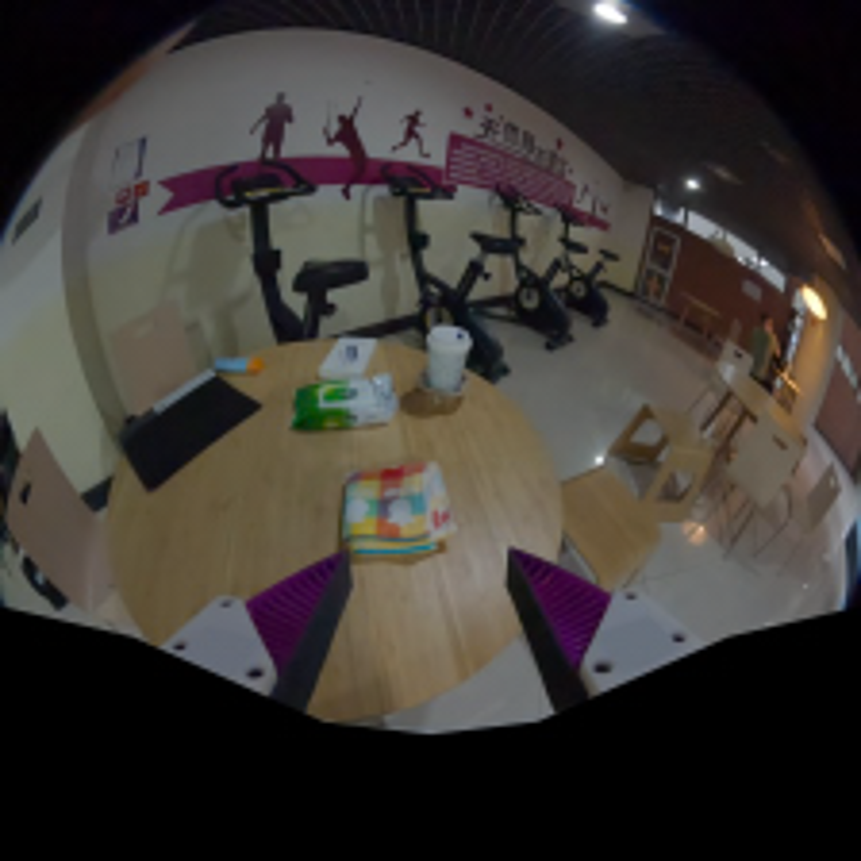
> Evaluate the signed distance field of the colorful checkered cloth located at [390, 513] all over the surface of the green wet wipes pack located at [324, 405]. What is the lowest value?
0.157 m.
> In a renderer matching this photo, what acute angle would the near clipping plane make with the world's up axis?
40 deg.
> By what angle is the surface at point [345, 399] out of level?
5 deg.
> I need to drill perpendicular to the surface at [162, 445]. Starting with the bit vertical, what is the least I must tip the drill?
5 deg.
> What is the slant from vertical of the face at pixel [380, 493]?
78 deg.
